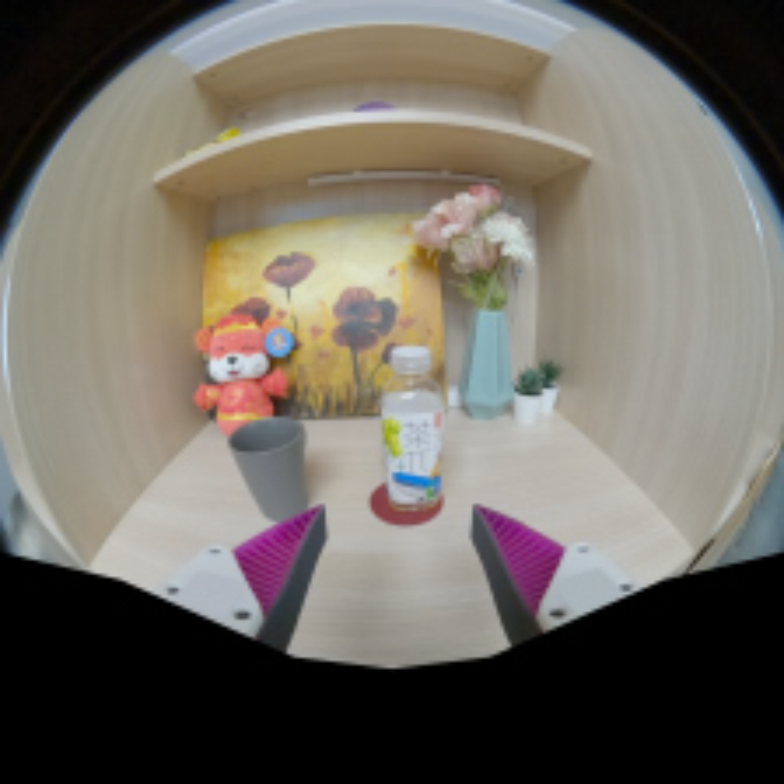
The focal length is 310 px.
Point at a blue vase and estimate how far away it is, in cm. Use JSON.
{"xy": [484, 379], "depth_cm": 52.0}
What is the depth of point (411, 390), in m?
0.29
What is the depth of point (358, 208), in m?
0.55
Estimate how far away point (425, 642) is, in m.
0.18
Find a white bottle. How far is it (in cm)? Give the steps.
Pixel: (411, 404)
Endpoints: (383, 428), (442, 428)
Size in pixels = 442 - 383 = 59 px
Physical size ≈ 5.9 cm
Distance = focal length × physical size / size in pixels = 310 × 5.9 / 59 = 31.0 cm
